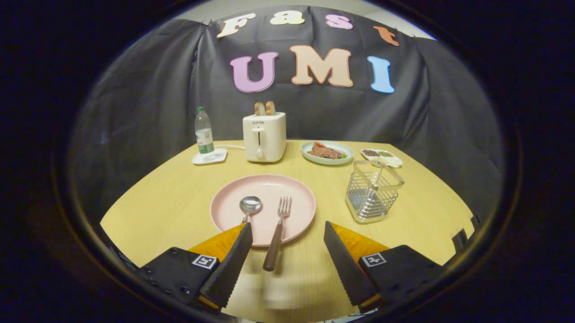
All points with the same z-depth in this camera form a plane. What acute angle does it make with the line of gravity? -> 26 deg
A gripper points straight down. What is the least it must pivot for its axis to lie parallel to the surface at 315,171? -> 90 deg
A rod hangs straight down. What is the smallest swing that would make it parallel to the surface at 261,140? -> 2 deg
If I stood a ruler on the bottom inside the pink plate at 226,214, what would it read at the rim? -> 25 millimetres
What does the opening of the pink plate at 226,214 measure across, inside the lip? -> 196 millimetres
